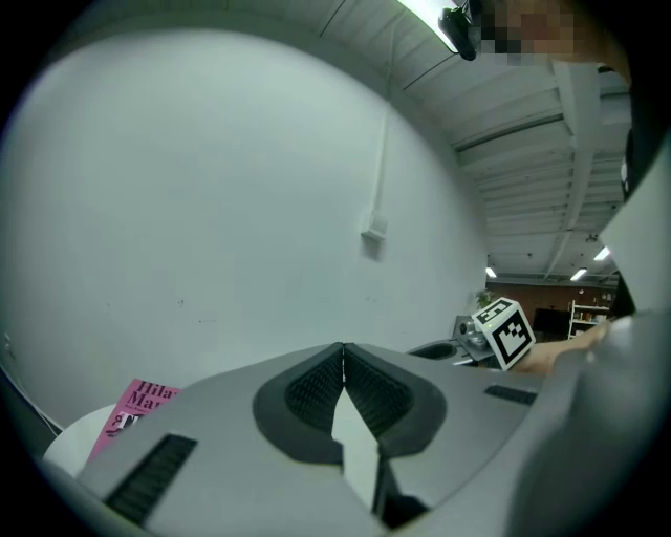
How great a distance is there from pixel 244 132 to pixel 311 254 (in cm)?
43.7

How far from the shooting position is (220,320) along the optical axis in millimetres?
346

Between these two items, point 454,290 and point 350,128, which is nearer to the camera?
point 350,128

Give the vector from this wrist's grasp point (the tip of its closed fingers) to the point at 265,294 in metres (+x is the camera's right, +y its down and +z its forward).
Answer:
(-0.202, 0.018, 0.296)

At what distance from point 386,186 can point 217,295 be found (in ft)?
2.365

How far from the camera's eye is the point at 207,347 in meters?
0.322

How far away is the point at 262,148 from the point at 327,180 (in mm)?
229

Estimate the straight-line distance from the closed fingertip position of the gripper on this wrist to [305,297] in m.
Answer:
0.366

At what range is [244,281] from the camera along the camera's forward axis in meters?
0.379

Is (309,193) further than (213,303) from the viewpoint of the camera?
Yes

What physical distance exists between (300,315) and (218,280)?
0.244 m

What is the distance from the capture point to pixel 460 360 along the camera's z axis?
0.160 metres

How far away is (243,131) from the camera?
0.348 m

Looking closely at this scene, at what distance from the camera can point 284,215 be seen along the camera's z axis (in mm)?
426

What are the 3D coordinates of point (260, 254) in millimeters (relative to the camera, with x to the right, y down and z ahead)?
(-205, -36, 398)

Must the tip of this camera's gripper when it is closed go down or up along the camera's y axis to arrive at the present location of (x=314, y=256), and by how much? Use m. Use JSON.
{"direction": "up", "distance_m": 0.088}

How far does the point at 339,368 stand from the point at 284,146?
575 millimetres

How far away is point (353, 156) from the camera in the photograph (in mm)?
537

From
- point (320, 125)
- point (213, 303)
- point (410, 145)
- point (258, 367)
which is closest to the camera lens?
point (258, 367)

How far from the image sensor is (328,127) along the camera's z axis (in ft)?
1.582

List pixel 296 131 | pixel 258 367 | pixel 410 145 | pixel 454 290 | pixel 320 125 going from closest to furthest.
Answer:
pixel 258 367, pixel 296 131, pixel 320 125, pixel 410 145, pixel 454 290

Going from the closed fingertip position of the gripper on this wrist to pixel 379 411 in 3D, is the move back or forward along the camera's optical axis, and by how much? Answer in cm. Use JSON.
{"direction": "back", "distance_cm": 4.1}

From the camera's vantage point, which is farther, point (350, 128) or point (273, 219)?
point (350, 128)

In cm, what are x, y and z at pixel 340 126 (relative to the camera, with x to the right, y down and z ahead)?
(1.2, -56.4, 50.6)

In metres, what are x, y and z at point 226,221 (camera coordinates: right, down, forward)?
(-0.285, -0.120, 0.353)

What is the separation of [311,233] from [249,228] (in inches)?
7.05

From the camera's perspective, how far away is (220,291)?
1.143 ft
